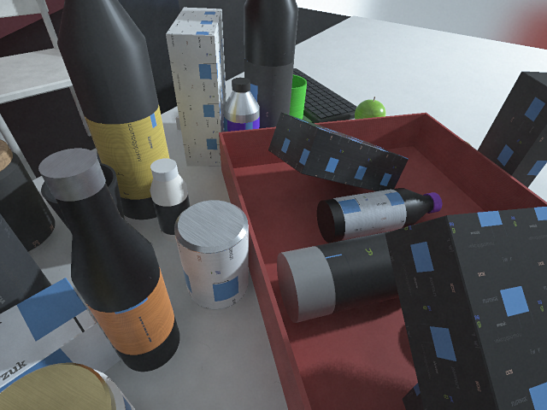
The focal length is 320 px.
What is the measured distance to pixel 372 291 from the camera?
337 mm

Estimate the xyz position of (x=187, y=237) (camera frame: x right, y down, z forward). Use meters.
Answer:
(-0.082, 0.031, 0.308)

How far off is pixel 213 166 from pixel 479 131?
1.984 feet

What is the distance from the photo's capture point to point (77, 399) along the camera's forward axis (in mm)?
202

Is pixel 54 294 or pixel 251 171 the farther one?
pixel 251 171

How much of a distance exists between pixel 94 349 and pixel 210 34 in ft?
1.31

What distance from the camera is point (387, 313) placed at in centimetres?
37.7

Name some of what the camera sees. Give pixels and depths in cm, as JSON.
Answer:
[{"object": "box", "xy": [335, 155], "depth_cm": 42.0}, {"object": "bottle", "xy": [167, 196], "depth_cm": 39.0}]

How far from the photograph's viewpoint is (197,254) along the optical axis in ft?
0.99

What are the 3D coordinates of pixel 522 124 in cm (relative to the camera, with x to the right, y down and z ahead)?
(36.5, -11.8, 46.9)

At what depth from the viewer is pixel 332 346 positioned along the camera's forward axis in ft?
1.13

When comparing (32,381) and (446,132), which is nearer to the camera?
(32,381)

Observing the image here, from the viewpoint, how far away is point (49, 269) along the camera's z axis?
0.40 meters

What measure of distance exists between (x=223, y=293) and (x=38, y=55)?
165.2cm

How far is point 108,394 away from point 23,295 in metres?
0.18

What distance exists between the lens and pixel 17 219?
386 mm

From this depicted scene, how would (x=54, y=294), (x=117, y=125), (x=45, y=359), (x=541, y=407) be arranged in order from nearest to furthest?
1. (x=541, y=407)
2. (x=45, y=359)
3. (x=54, y=294)
4. (x=117, y=125)

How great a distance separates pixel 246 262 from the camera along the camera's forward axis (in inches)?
13.94
